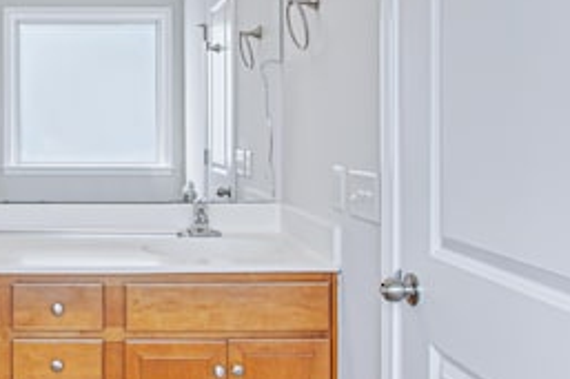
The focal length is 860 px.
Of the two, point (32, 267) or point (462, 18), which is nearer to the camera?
point (462, 18)

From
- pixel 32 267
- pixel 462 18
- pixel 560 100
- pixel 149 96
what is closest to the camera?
pixel 560 100

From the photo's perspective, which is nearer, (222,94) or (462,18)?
(462,18)

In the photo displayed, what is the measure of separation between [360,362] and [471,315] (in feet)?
2.38

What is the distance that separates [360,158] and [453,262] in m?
0.55

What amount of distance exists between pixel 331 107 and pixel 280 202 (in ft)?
2.19

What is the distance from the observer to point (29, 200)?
2.72 metres

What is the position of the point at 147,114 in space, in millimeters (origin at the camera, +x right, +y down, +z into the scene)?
(-447, -245, 2783)

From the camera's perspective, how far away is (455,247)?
148cm

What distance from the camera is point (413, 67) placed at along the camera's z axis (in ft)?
5.30

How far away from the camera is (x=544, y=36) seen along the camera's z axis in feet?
3.85

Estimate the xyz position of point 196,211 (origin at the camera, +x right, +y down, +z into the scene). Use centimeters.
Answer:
(-28, 7, 274)

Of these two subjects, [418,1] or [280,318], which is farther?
[280,318]

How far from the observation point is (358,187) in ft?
6.61

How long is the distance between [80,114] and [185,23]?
1.48ft

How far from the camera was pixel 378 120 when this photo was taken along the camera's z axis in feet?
6.02

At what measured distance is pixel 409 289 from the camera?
1.66 m

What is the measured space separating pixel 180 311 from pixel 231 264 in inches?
6.9

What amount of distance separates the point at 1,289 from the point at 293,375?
770 millimetres

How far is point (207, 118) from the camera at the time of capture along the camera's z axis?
9.19ft

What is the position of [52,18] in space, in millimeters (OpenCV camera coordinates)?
(-747, -552, 2689)

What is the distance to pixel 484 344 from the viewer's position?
137cm

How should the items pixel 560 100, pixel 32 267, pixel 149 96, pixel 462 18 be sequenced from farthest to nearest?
pixel 149 96 > pixel 32 267 > pixel 462 18 > pixel 560 100
